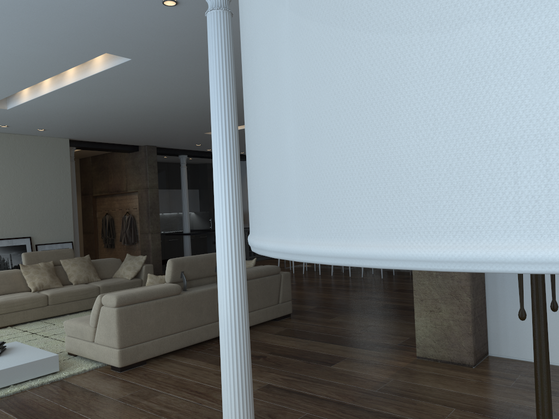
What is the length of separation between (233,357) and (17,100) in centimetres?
550

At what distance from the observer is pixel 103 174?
11.9 meters

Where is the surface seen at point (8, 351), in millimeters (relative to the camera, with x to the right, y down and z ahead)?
(-2581, 1349, 4610)

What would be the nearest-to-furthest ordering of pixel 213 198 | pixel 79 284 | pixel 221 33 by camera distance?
pixel 221 33, pixel 79 284, pixel 213 198

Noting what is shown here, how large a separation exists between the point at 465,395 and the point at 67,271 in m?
6.19

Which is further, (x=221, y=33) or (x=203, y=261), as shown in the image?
(x=203, y=261)

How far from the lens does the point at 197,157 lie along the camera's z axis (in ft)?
42.2

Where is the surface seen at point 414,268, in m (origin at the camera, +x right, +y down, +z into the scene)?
(0.09, 0.04, 0.32)

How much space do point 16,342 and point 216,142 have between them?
139 inches

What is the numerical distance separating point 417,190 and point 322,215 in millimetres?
85

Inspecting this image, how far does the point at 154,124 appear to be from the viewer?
330 inches

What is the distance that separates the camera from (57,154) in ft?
30.3

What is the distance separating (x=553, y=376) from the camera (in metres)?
3.78

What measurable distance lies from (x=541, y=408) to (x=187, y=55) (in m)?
4.80

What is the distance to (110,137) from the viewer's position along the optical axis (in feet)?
31.2

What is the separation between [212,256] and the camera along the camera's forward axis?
550cm

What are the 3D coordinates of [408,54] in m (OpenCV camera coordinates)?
(0.09, -0.10, 0.32)

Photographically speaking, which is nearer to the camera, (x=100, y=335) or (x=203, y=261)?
(x=100, y=335)

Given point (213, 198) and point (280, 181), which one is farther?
point (213, 198)

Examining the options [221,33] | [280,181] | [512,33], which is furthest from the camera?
[221,33]

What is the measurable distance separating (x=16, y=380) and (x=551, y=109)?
477cm

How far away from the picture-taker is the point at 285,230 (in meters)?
0.43

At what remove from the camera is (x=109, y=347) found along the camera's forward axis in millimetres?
4478
